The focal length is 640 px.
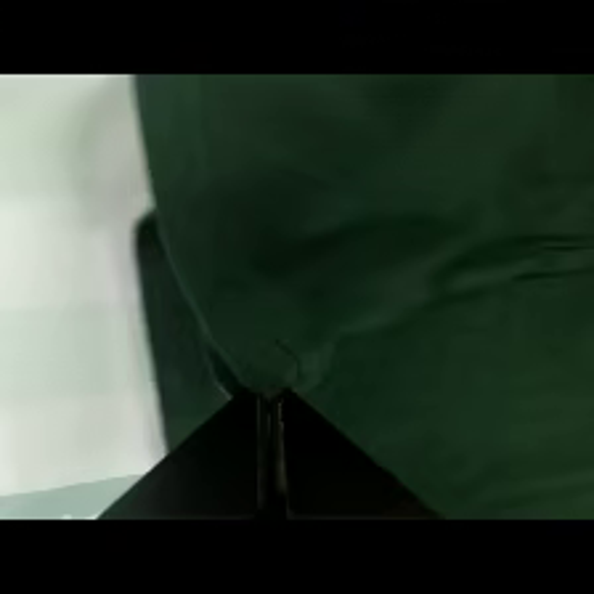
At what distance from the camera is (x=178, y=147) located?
0.218 meters

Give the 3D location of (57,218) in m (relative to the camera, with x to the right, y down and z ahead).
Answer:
(-0.076, -0.031, 0.219)

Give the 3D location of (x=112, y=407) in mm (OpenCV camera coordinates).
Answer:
(-64, 39, 248)

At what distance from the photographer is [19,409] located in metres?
0.241

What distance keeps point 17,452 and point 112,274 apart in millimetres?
81

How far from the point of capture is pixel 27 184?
0.698 feet

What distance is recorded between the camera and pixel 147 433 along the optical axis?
255mm

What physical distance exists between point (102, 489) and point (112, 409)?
3.7 centimetres

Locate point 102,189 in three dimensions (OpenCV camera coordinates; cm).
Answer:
(-6.1, -4.1, 22.1)

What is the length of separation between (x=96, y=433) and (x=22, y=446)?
1.11 inches

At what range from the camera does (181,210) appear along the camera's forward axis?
8.92 inches

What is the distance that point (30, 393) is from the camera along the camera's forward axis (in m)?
0.239

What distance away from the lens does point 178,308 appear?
23.7cm

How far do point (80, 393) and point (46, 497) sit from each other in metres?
0.048

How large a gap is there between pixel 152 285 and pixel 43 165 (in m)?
0.055

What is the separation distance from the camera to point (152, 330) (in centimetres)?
24.0

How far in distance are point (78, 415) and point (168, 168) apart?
101 mm

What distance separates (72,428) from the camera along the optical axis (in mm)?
247
